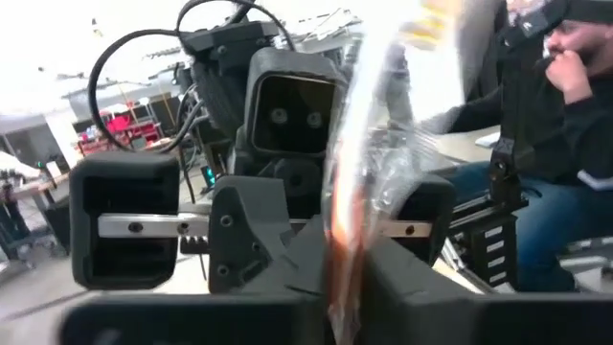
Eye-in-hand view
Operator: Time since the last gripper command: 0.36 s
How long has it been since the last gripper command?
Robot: 0.36 s
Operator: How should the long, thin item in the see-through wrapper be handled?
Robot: Hold it gently but firmly so the slippery wrapper doesn't slide or tear.
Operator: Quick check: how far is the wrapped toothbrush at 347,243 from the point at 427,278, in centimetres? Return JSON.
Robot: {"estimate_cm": 2.6}
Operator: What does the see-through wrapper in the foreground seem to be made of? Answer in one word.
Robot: Plastic
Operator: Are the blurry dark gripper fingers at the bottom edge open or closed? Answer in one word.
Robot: Closed
